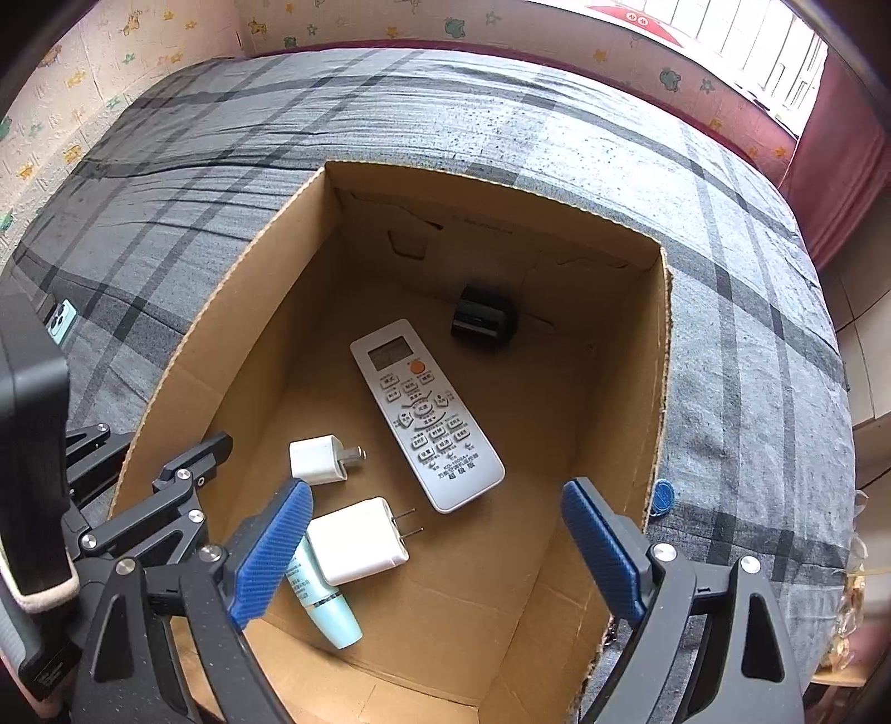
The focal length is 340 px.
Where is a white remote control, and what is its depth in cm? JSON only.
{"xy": [453, 461], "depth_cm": 19.7}
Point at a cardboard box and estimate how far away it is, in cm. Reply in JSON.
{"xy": [487, 629], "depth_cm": 17.9}
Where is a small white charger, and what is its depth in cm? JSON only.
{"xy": [357, 541], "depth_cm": 17.7}
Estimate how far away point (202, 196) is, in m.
0.334
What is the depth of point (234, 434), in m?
0.189
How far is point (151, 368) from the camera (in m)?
0.240
